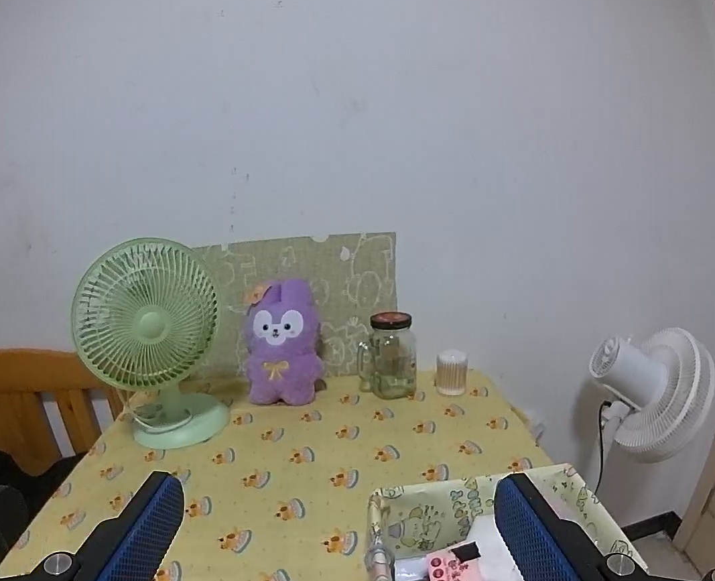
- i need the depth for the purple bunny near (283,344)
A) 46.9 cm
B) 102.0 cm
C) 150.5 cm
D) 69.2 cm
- D) 69.2 cm
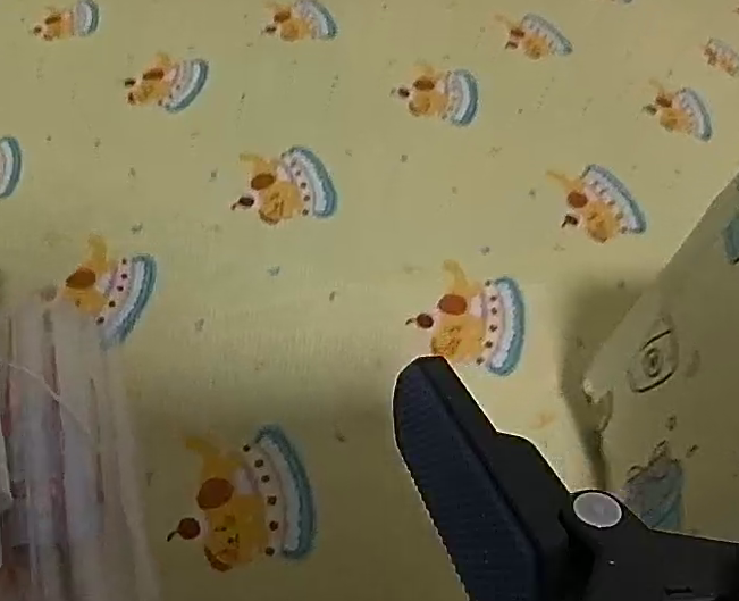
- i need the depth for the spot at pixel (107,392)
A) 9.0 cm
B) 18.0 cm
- B) 18.0 cm
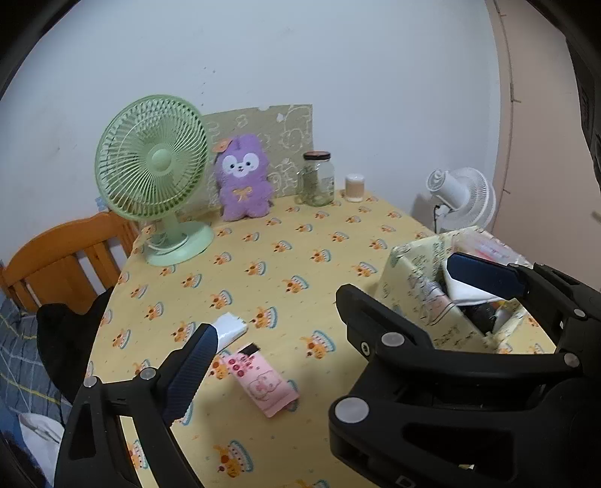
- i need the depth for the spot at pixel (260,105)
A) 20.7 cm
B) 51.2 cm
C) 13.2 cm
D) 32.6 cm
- B) 51.2 cm
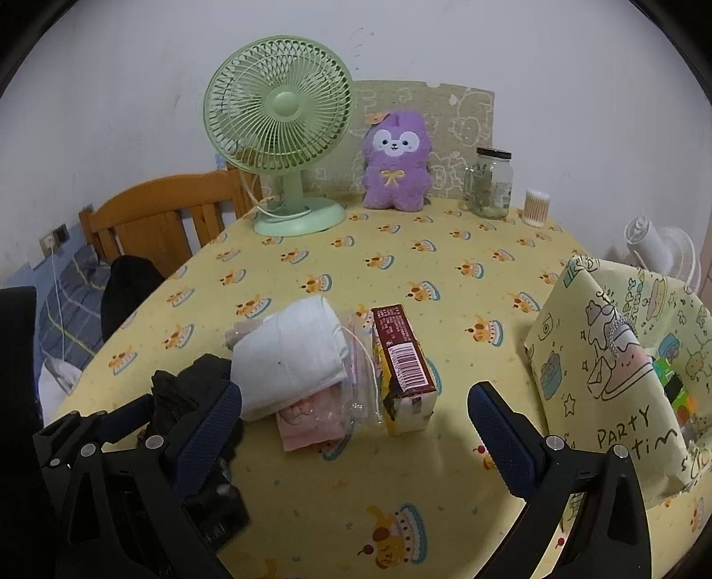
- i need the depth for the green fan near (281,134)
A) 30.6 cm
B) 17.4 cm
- A) 30.6 cm
